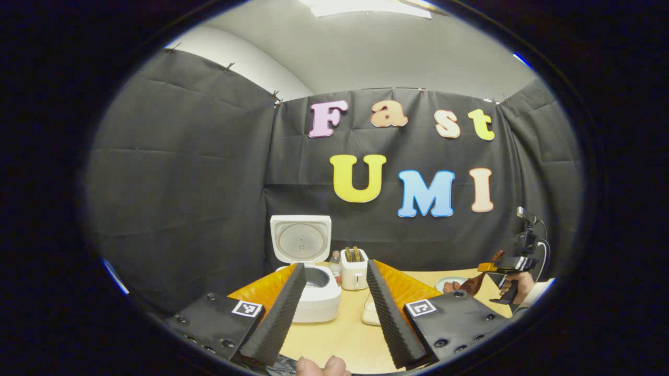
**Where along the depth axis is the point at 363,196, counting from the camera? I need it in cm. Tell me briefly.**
Close to 104.7 cm.

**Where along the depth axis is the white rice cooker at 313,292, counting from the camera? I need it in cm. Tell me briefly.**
Close to 46.1 cm.

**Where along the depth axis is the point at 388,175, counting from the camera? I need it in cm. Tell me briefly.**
Close to 101.9 cm.

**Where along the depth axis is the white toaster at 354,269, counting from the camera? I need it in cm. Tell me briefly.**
Close to 68.8 cm.

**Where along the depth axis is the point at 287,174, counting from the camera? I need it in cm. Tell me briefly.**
Close to 123.5 cm.

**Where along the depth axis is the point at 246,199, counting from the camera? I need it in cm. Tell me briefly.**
Close to 107.2 cm.

